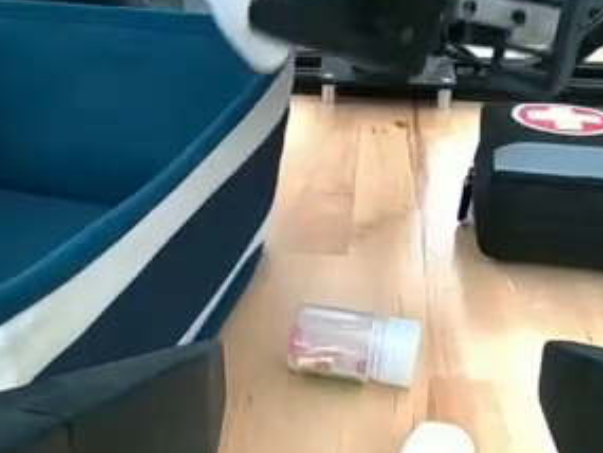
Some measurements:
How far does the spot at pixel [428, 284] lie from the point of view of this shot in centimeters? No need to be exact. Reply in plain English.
The spot at pixel [428, 284] appears at a camera distance of 40 centimeters.

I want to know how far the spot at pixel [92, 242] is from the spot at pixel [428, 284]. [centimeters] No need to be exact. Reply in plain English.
The straight-line distance between the spot at pixel [92, 242] and the spot at pixel [428, 284] is 25 centimeters.

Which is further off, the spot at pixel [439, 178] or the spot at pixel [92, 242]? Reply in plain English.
Checking the spot at pixel [439, 178] against the spot at pixel [92, 242], the farther from the camera turns out to be the spot at pixel [439, 178].

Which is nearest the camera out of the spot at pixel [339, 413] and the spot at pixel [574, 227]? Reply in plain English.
Checking the spot at pixel [339, 413] against the spot at pixel [574, 227], the one with less depth is the spot at pixel [339, 413].

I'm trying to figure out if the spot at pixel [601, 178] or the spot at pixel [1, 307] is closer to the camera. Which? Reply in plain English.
Of the spot at pixel [1, 307] and the spot at pixel [601, 178], the one nearer the lens is the spot at pixel [1, 307].

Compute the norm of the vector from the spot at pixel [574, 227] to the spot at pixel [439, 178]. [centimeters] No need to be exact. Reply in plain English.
Measured in 3D, the distance from the spot at pixel [574, 227] to the spot at pixel [439, 178] is 14 centimeters.

